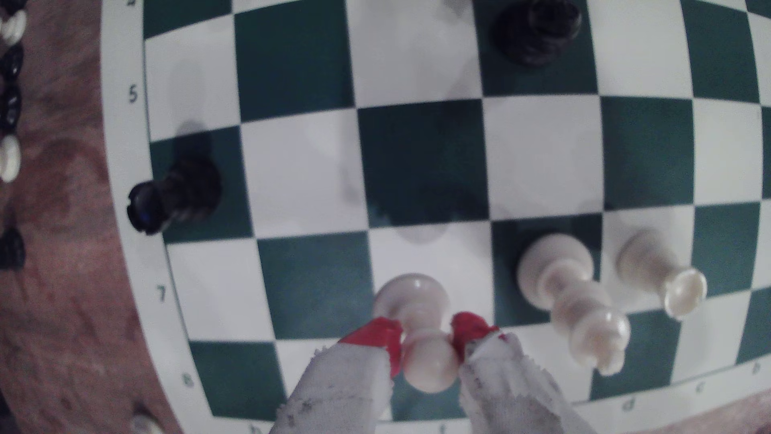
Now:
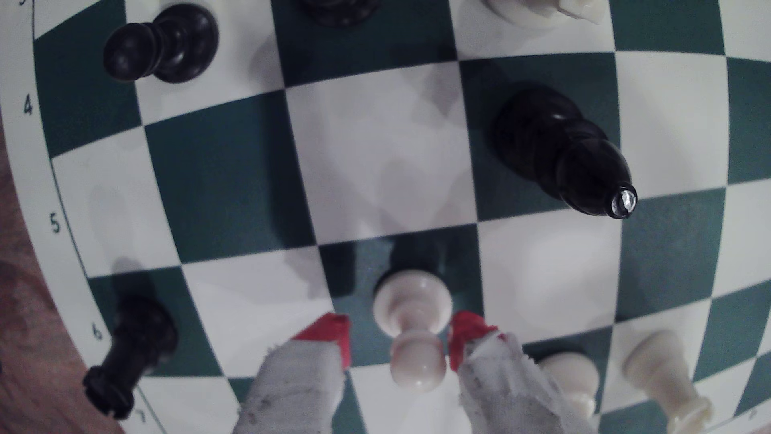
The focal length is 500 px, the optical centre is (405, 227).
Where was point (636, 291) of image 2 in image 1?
[617, 179]
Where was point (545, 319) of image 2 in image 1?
[538, 193]
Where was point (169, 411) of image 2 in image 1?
[191, 283]
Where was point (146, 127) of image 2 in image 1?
[236, 16]
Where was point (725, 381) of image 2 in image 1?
[721, 311]
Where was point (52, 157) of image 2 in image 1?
[147, 39]
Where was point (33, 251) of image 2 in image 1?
[102, 124]
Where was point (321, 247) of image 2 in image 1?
[357, 109]
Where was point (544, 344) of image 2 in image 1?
[538, 220]
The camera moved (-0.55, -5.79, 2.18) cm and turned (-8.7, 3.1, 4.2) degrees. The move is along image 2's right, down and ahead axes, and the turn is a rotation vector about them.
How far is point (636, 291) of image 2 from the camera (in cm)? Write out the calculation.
Match in image 1: (617, 179)
Lens distortion: too large to triangulate
Estimated depth ≈ 11.8 cm
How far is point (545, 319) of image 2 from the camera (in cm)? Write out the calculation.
Match in image 1: (538, 193)
Lens distortion: too large to triangulate
Estimated depth ≈ 12.0 cm
